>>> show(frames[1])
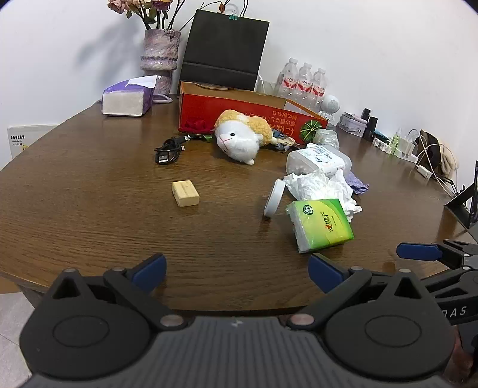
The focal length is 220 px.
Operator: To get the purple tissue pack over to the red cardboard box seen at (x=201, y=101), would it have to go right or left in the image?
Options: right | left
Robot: right
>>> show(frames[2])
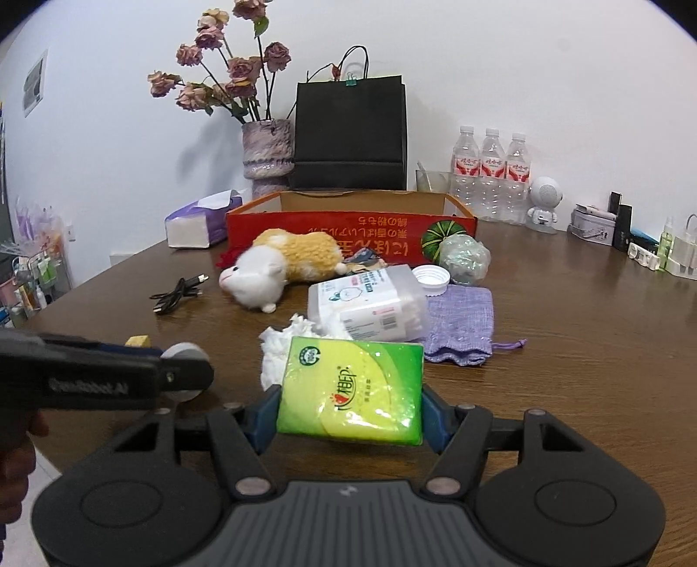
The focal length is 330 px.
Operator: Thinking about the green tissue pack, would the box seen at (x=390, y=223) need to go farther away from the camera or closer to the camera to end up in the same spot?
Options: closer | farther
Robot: closer
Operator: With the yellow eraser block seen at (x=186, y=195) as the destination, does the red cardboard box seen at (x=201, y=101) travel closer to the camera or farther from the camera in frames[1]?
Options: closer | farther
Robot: closer
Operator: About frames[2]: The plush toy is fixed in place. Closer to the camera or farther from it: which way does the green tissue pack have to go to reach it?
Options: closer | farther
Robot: farther
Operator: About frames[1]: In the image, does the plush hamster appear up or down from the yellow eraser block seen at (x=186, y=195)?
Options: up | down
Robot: up
